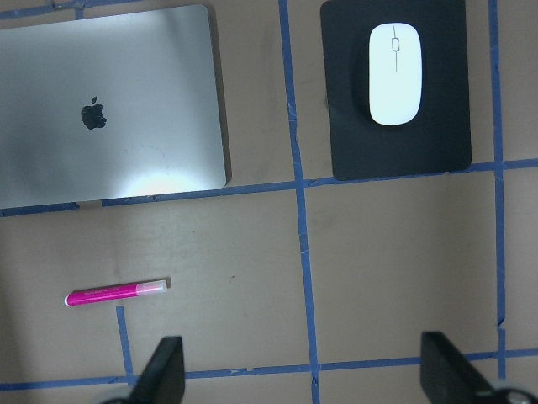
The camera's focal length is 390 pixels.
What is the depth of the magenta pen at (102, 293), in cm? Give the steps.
True size ≈ 13.5 cm
Edge pixels: (65, 299), (166, 285)
Size in pixels = √((166 - 65)² + (299 - 285)²) = 102 px
Depth = focal length · true size / size in pixels = 390 · 13.5 / 102 = 51.6 cm
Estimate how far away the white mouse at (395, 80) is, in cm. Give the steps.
True size ≈ 11.2 cm
Edge pixels: (395, 23), (395, 124)
Size in pixels = 124 - 23 = 101 px
Depth = focal length · true size / size in pixels = 390 · 11.2 / 101 = 43.2 cm
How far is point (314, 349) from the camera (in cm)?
50.8
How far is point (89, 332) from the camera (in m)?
0.522
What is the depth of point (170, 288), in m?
0.507
